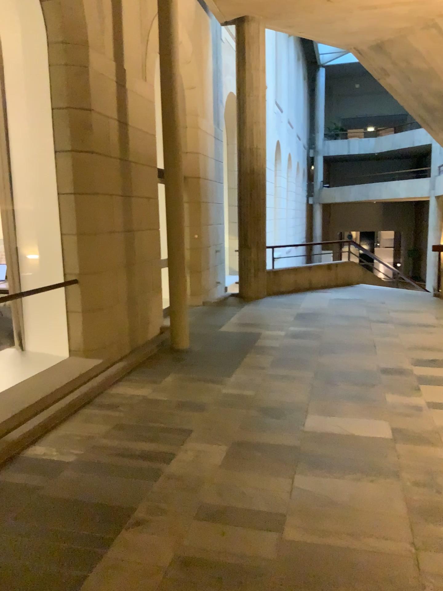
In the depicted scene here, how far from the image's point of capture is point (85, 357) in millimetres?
4980

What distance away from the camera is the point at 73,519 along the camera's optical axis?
8.13 feet

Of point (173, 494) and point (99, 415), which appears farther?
point (99, 415)

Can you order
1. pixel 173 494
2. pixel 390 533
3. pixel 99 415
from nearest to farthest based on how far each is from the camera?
1. pixel 390 533
2. pixel 173 494
3. pixel 99 415

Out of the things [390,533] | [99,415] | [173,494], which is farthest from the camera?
[99,415]

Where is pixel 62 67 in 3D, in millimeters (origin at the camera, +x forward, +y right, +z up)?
(4605, -1479, 2074)

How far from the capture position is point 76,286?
4934mm

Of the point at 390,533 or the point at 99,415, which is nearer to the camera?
the point at 390,533

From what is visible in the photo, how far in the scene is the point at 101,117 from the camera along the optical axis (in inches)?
188

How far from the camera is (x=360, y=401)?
3.94 m

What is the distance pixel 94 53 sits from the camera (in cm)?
464

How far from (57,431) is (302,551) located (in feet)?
6.57

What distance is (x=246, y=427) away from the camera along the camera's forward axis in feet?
11.6

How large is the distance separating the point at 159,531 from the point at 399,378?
282cm

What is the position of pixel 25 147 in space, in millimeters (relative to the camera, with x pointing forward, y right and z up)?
(4617, -1828, 1323)

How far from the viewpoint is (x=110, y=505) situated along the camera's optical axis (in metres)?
2.59

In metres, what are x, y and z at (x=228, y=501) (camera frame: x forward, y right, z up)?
(2.62, 0.04, -1.12)

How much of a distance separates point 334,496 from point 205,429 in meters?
1.13

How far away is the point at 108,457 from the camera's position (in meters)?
3.12

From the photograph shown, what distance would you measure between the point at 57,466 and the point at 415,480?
6.92 feet

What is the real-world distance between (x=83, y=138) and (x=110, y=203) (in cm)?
66

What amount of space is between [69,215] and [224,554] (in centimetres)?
355
